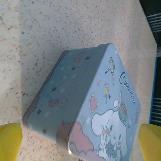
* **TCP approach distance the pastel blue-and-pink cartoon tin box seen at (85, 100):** 42 mm
